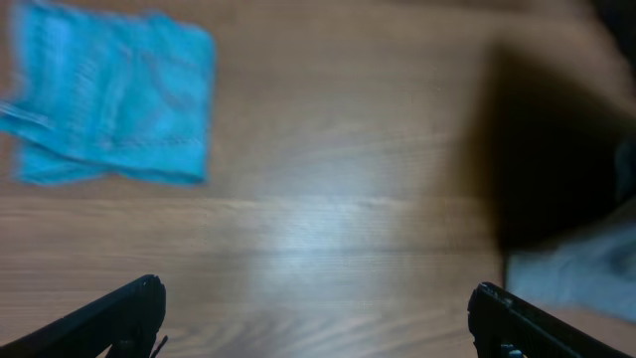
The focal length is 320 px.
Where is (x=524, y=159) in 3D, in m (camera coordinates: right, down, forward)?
(0.352, -0.035, 0.550)

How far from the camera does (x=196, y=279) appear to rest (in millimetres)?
413

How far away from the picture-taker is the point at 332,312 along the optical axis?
1.412 feet

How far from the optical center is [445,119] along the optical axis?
0.544 m

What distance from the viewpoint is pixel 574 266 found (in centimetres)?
48.6

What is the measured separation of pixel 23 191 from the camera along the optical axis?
406 millimetres

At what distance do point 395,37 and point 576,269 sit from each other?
47.6 centimetres

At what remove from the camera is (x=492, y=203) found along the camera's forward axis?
516 millimetres

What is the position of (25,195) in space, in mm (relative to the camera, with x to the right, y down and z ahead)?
(-373, 20, 406)

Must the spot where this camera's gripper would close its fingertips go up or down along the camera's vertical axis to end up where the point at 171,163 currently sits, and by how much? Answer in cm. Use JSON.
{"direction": "up", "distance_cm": 5.4}

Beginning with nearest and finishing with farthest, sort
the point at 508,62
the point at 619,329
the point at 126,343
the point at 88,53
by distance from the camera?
the point at 126,343 → the point at 88,53 → the point at 619,329 → the point at 508,62

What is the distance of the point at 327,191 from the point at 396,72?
24.7 centimetres

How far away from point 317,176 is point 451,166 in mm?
222

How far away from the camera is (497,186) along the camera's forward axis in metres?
0.526

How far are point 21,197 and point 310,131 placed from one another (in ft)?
1.269

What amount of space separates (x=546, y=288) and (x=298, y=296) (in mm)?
375

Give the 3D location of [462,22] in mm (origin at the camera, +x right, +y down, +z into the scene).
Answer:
(273, -300, 609)

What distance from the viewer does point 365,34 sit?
56.3 cm

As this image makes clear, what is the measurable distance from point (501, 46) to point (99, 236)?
2.414ft

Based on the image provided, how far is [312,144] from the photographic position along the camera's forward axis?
490 mm

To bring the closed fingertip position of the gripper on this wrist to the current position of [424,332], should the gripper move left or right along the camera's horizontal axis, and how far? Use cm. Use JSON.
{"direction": "right", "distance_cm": 14.7}

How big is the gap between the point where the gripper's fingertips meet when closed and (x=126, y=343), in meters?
0.051

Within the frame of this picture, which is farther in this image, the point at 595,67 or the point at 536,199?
the point at 595,67

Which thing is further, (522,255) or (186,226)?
(522,255)

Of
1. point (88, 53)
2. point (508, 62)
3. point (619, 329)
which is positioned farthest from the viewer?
point (508, 62)

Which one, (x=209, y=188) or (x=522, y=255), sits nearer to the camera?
(x=209, y=188)

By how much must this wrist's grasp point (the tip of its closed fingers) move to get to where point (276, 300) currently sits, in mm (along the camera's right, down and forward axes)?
(-55, 125, 327)
